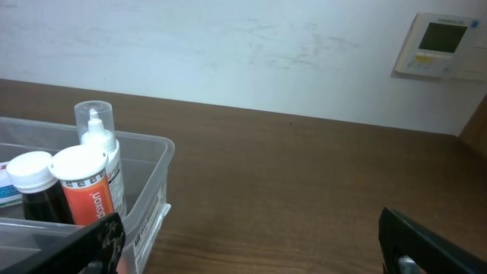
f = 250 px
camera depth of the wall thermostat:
0.509 meters
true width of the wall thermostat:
0.143 meters
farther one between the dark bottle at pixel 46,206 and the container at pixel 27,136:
the container
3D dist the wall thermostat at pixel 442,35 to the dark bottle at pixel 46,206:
0.706 meters
